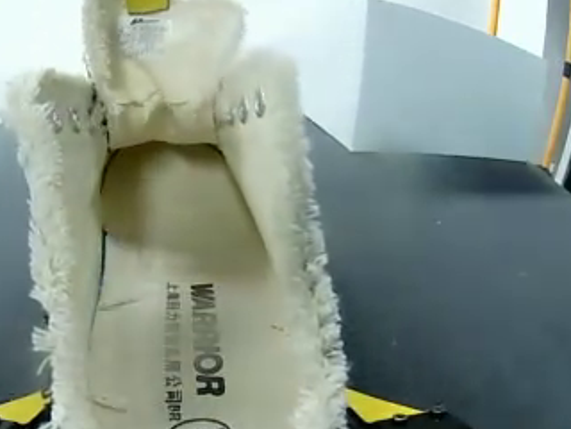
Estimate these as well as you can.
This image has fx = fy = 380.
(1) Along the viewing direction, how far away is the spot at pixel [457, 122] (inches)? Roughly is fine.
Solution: ~14 inches
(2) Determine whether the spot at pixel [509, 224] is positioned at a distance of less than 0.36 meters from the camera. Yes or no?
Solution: yes
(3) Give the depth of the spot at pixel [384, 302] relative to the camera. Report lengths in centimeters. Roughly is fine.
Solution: ~17 centimeters
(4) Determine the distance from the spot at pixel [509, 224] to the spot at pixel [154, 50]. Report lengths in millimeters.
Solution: ~277 millimeters
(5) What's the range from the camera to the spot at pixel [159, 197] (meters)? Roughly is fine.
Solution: ~0.16 meters
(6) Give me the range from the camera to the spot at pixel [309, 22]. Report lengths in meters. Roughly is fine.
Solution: ~0.37 meters
